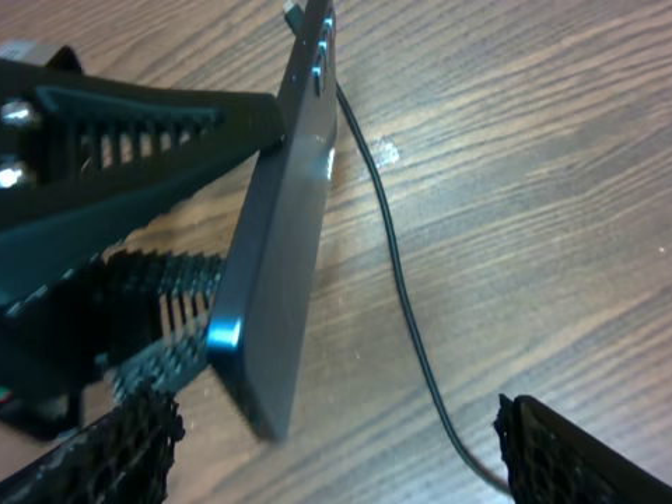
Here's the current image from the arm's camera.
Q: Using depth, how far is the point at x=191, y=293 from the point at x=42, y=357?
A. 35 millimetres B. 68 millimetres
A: B
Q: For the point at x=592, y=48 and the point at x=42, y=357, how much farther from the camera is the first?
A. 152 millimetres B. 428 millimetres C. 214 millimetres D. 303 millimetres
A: A
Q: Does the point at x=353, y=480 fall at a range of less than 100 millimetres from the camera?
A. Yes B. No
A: B
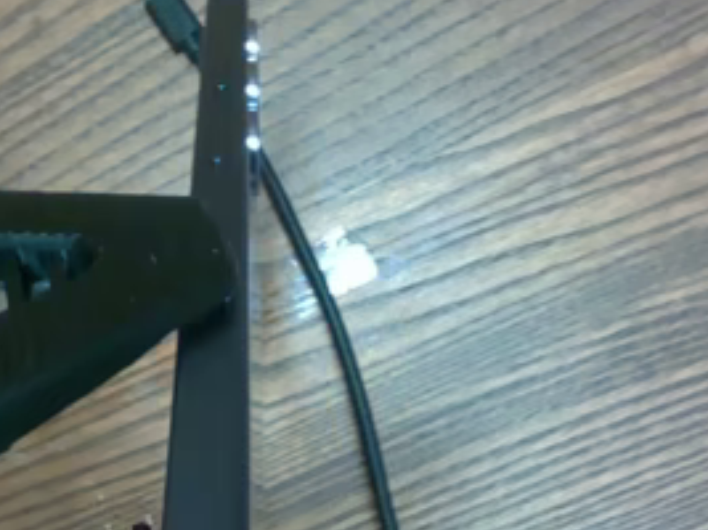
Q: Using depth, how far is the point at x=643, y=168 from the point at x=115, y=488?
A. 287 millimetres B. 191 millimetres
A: B
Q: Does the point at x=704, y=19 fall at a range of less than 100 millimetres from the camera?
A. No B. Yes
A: A
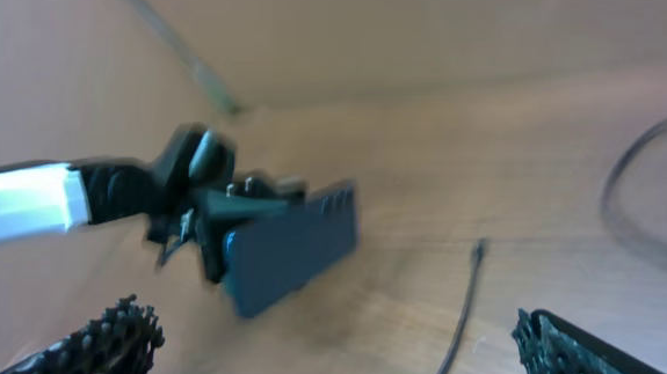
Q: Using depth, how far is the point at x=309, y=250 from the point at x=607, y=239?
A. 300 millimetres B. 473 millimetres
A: A
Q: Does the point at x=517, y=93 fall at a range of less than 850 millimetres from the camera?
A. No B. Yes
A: B
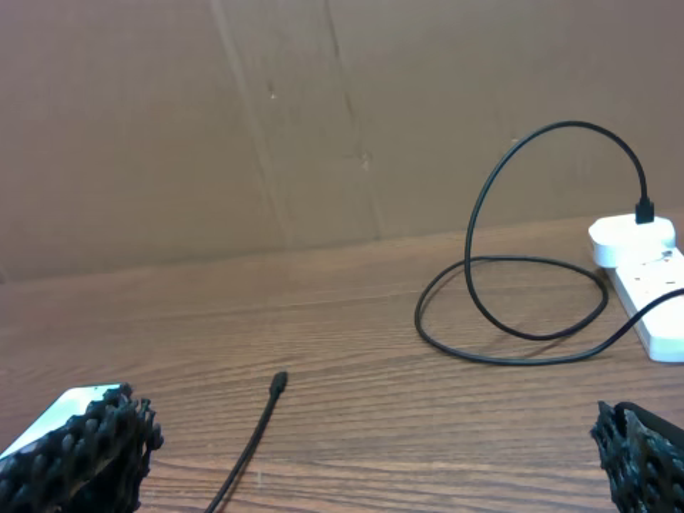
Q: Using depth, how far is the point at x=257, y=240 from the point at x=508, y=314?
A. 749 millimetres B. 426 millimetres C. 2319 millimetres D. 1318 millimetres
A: B
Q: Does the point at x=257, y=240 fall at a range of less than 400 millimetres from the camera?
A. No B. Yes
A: A
